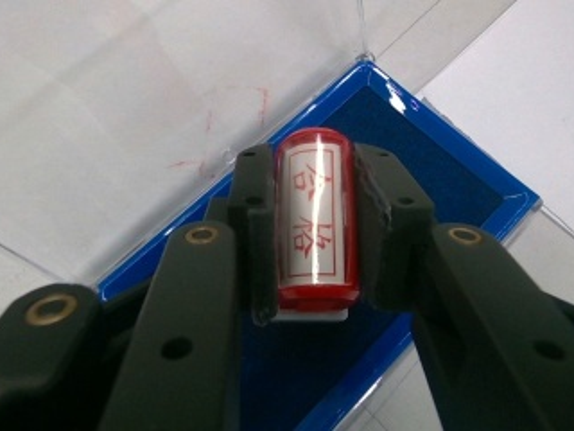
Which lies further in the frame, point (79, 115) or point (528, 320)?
point (79, 115)

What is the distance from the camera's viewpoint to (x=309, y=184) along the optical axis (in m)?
0.105

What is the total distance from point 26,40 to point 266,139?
0.125 metres

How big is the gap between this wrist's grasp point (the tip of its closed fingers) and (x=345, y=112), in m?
0.055

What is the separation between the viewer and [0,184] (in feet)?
0.512

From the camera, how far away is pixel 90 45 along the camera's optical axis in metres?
0.177

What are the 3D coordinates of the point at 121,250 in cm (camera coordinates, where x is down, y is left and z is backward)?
(1.3, 6.3, -14.7)

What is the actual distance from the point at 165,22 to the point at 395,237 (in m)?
0.157

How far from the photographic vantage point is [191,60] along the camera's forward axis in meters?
0.173

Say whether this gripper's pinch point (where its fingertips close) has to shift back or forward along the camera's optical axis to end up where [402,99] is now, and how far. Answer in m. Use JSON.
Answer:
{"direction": "forward", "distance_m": 0.040}

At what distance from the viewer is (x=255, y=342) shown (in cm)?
12.2

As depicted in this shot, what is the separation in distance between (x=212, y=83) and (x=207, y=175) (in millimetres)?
44

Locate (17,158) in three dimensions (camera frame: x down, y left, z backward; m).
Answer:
(-0.023, 0.112, -0.159)

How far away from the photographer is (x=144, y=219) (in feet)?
0.495

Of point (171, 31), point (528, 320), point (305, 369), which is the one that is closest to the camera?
point (528, 320)

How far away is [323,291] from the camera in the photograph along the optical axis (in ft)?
0.321

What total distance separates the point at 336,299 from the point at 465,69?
0.127 m

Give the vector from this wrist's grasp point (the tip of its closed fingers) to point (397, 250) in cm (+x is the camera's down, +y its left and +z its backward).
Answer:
(1.2, -2.0, 2.3)

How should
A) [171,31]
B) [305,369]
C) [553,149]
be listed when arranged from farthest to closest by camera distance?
[171,31] > [553,149] > [305,369]

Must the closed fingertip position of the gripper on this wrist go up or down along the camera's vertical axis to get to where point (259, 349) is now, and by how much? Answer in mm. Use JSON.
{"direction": "down", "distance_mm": 46}

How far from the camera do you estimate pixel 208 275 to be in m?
0.069

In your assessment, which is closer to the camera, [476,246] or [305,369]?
[476,246]

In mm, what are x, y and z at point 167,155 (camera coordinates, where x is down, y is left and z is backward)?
(-25, 49, -159)

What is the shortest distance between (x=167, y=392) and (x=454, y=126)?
0.149 meters

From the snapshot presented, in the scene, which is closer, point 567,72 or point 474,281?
point 474,281

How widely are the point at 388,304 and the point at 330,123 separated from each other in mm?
78

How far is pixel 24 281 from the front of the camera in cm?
14.4
